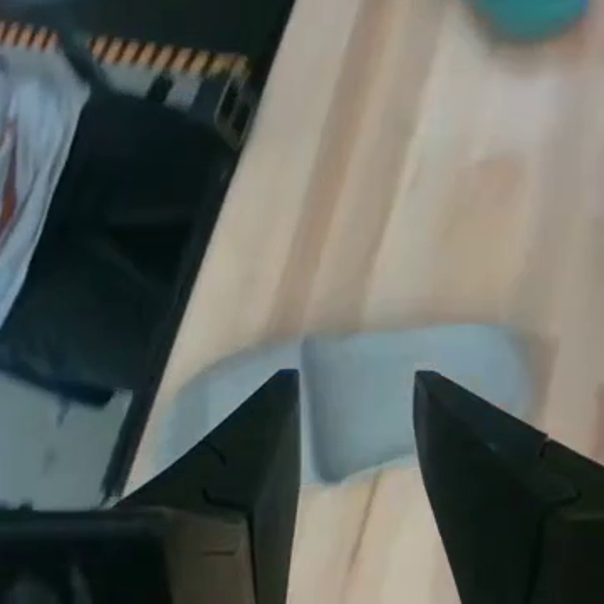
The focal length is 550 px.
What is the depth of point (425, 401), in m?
0.10
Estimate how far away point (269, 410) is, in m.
0.09
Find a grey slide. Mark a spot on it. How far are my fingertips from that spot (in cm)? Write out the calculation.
Where the fingertips would meet: at (370, 391), depth ~ 10.9 cm
Grey slide: at (356, 368), depth ~ 36.3 cm
Forward = object depth - fingertip depth = 36.3 - 10.9 = 25.4 cm
Right of the fingertips ~ 1.5 cm
Down from the fingertips ~ 2.8 cm
Total distance = sqrt(forward**2 + right**2 + down**2) = sqrt(25.4**2 + 1.5**2 + 2.8**2) = 25.6 cm
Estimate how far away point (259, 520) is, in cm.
6.5
